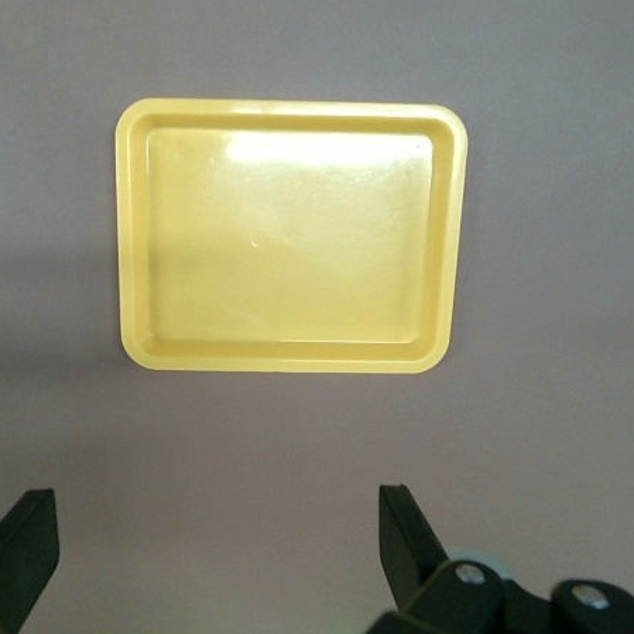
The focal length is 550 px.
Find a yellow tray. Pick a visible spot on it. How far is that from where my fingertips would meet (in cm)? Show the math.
Where the fingertips would meet: pixel (218, 496), depth: about 16.4 cm
Yellow tray: pixel (290, 228), depth: about 55.5 cm
Forward = object depth - fingertip depth = 55.5 - 16.4 = 39.1 cm
Right of the fingertips: about 4.7 cm
Down from the fingertips: about -13.0 cm
Straight-line distance = sqrt(forward^2 + right^2 + down^2) = sqrt(39.1^2 + 4.7^2 + (-13.0)^2) = 41.5 cm
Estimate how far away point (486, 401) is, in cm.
59.0
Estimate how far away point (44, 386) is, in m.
0.587
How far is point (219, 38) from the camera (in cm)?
51.9
